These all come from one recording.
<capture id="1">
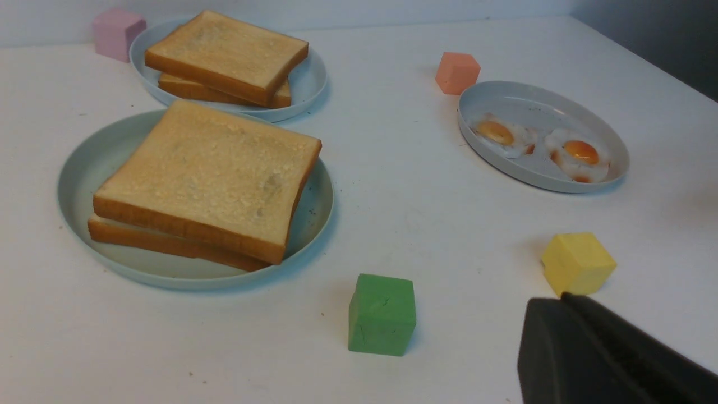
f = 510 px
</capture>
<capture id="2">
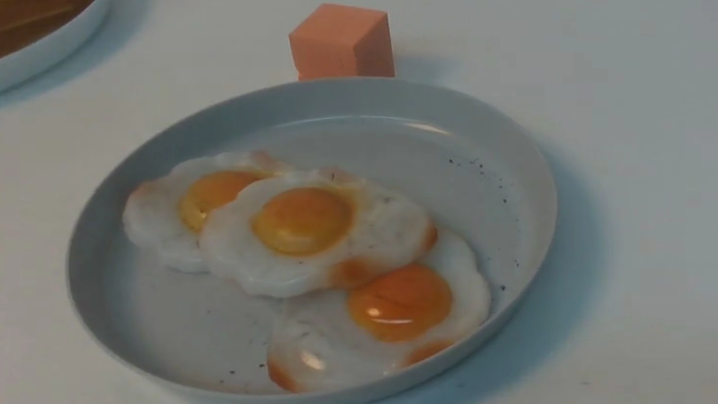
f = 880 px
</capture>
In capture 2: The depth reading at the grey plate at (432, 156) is 38 cm.
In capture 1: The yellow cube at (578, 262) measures 5 cm across.
